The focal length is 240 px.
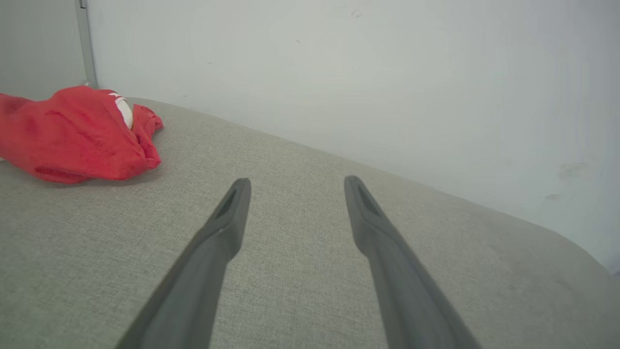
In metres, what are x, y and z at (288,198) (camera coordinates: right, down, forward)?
(-0.026, 0.042, 0.312)

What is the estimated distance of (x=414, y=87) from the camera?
22.90 inches

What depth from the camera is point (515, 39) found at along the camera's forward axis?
505mm

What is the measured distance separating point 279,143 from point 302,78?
24.1 centimetres

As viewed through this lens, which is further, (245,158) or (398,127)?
(398,127)

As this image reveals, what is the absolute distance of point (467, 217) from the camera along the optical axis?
0.42 metres

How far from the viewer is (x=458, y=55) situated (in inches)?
21.13

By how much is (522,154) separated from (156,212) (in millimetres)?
851

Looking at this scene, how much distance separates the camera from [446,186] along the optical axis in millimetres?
707

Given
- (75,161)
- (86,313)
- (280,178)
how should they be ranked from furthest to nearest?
(280,178) → (75,161) → (86,313)

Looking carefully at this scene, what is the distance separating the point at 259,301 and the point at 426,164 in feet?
2.06

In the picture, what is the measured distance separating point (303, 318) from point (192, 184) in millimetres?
191

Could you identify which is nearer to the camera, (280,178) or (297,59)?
(280,178)

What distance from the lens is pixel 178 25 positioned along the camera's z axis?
575 mm

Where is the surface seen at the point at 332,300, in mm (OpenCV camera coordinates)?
(22, 125, 217)

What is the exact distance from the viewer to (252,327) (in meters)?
0.18

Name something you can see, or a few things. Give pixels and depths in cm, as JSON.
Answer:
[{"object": "grey vertical strip", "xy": [85, 43], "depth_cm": 60.2}]

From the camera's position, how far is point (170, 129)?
14.70 inches
